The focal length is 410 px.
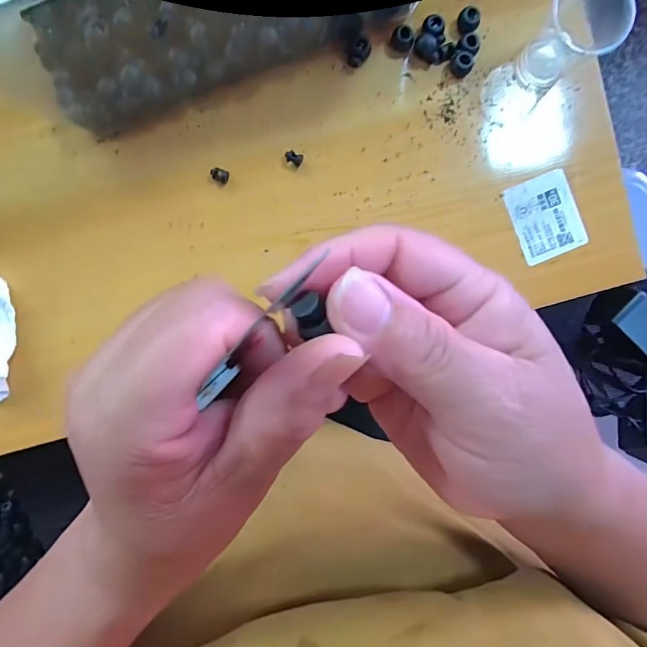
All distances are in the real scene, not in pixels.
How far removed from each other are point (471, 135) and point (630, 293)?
1.074ft

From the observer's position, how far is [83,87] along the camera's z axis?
0.889 ft

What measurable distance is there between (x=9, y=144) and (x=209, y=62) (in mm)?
156

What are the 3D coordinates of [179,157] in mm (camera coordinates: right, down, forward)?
(-103, -119, 297)

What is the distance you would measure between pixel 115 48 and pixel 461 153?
23.9 centimetres

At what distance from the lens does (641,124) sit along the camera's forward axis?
83.0 cm

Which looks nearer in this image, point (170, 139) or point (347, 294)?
point (347, 294)

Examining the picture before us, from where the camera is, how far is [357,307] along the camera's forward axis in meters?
0.11

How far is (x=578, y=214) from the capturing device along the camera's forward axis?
1.009 ft

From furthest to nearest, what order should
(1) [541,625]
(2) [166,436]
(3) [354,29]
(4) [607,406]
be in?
(4) [607,406], (3) [354,29], (1) [541,625], (2) [166,436]

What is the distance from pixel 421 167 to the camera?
0.30 metres

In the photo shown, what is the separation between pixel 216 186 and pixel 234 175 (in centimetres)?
1.5

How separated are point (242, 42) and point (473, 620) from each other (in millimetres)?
331

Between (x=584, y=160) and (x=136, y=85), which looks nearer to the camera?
(x=136, y=85)

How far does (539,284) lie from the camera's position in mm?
307

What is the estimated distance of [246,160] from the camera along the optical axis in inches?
11.79

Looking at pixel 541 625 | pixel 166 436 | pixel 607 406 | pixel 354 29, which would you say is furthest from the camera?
pixel 607 406

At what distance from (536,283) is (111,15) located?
330mm

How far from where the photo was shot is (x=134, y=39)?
25.7cm

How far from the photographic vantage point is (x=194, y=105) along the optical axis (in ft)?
0.97

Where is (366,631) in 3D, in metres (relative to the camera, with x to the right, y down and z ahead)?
(0.018, 0.131, 0.176)

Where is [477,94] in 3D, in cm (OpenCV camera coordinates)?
(11.2, -16.6, 30.2)

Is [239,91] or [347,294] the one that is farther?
[239,91]
